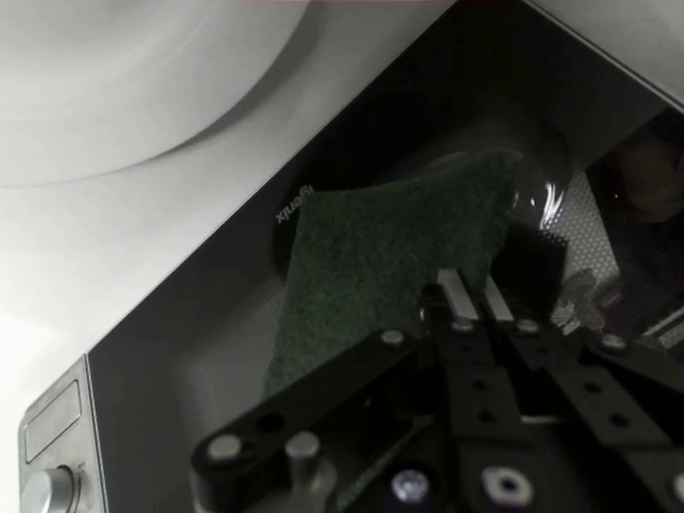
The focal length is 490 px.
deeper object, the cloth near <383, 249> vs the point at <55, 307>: point at <55, 307>
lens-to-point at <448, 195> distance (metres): 0.173
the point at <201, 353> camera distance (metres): 0.262
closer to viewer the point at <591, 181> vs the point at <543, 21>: point at <591, 181>
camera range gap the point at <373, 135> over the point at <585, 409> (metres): 0.153
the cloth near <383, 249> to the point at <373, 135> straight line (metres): 0.081
